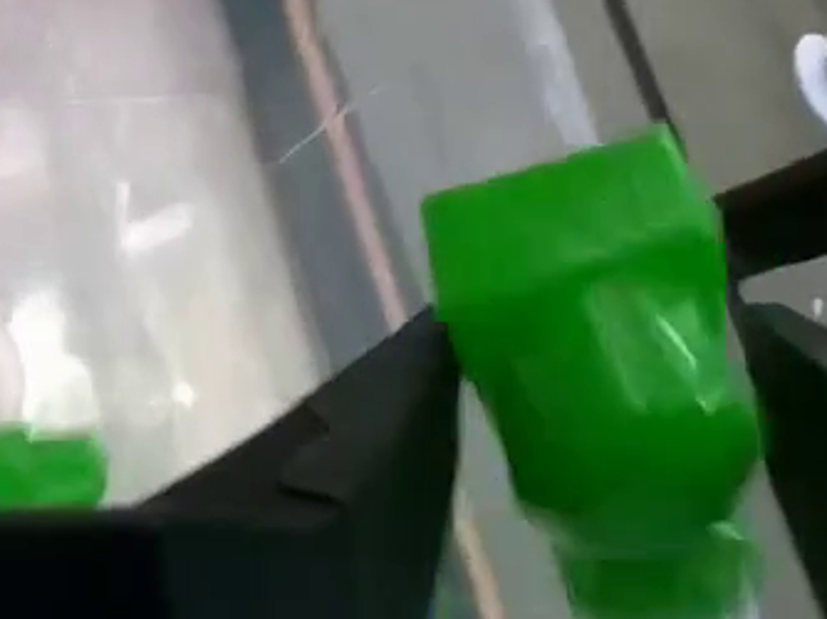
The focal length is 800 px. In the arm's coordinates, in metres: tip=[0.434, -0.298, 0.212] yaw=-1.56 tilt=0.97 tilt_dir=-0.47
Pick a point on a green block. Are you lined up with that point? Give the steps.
Green block: pixel (588, 362)
Spot straight below the gripper: (599, 351)
Offset right in the picture ≈ -0.012 m
Offset up in the picture ≈ -0.007 m
Picture right, in the arm's axes = (cos(yaw), sin(yaw)) = (cos(-1.56), sin(-1.56)) = (0.011, -1.000)
Picture up, in the arm's axes = (-sin(yaw), cos(yaw)) = (1.000, 0.011)
Move = offset right * picture right + offset up * picture up = -0.012 * (0.011, -1.000) + (-0.007) * (1.000, 0.011) = (-0.007, 0.012) m
Target = tip + move = (0.434, -0.298) + (-0.007, 0.012) = (0.427, -0.286) m
Distance to move = sqrt((-0.007)^2 + 0.012^2) = 0.014 m
Lined up (within 0.02 m)? 0.014 < 0.02, so yes
